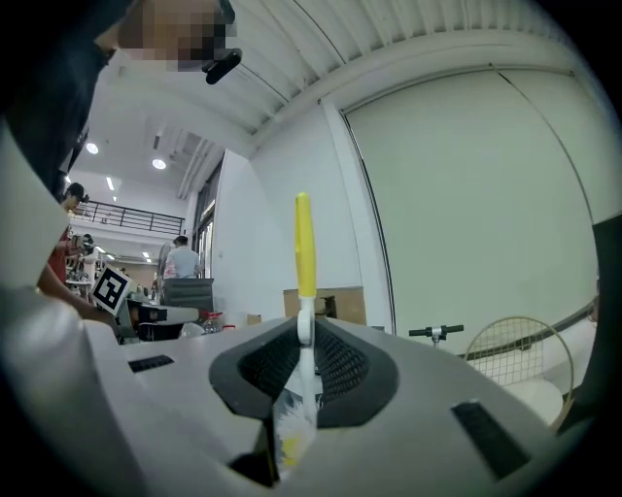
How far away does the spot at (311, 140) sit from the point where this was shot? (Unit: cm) 113.8
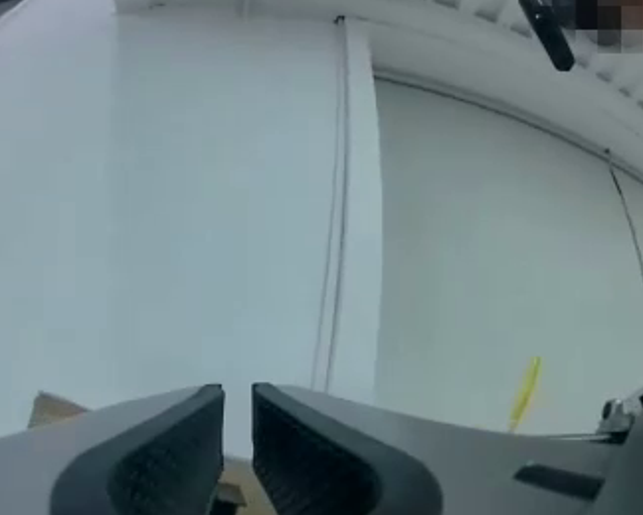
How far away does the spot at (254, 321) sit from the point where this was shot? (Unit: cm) 65.4
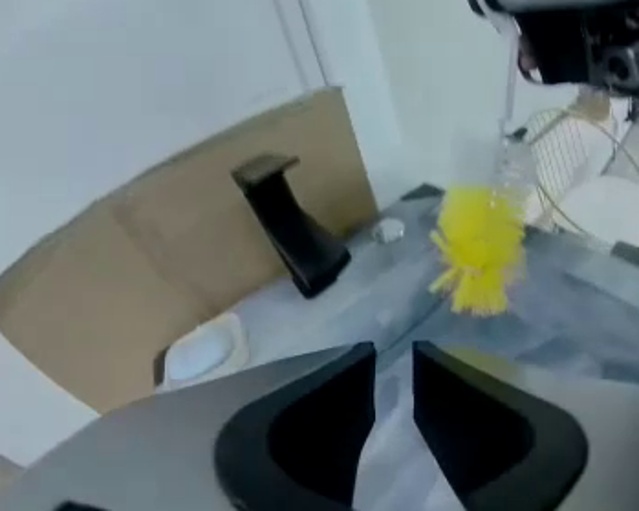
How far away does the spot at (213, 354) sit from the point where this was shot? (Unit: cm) 32.8
